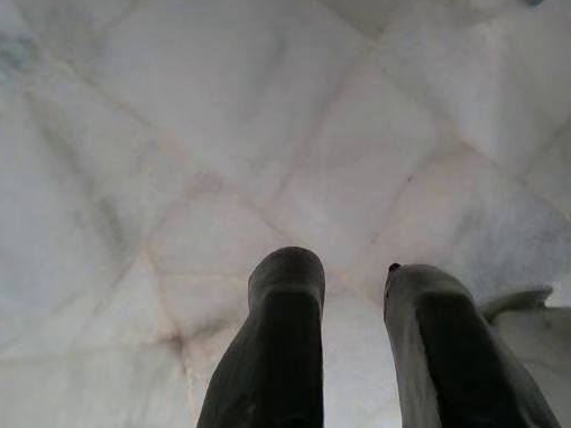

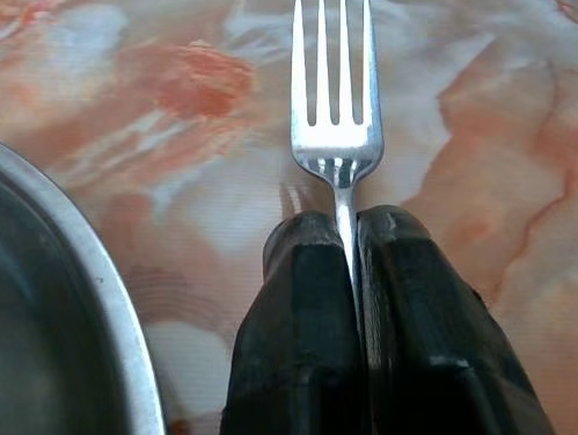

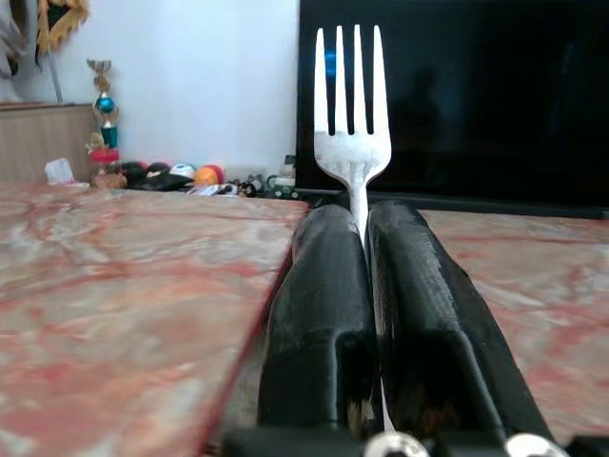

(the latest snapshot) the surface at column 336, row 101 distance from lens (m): 0.125
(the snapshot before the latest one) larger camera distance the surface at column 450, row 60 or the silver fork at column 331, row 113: surface at column 450, row 60
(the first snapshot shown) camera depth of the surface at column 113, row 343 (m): 0.674
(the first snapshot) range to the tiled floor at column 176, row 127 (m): 0.669
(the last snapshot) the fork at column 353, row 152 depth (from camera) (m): 0.113
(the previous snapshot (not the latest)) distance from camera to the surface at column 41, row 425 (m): 0.089
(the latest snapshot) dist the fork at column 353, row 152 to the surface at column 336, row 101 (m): 0.023
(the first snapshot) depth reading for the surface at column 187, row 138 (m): 0.666
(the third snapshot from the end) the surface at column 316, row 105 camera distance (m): 0.643
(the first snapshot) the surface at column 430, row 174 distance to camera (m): 0.616
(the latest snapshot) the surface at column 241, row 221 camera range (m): 0.778
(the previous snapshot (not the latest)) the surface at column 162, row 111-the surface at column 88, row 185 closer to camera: surface at column 88, row 185
